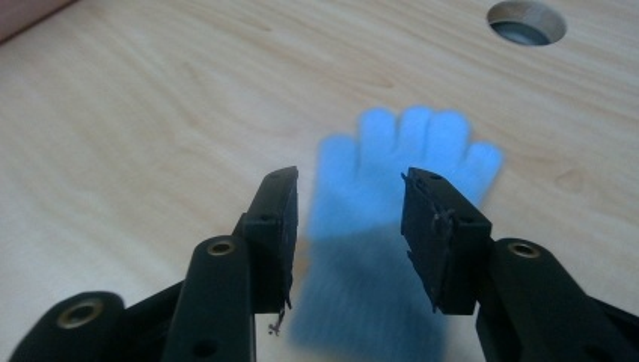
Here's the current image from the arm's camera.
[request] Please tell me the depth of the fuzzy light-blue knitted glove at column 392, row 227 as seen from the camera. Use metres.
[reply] Around 0.143 metres
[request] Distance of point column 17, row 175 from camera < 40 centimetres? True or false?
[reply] True
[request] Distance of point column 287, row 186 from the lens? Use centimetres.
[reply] Around 9.3 centimetres
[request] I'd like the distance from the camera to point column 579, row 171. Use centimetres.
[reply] Around 16.3 centimetres
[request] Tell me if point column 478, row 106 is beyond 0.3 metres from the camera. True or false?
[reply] False
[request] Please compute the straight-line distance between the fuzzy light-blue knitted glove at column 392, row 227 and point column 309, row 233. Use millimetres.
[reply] Around 37 millimetres
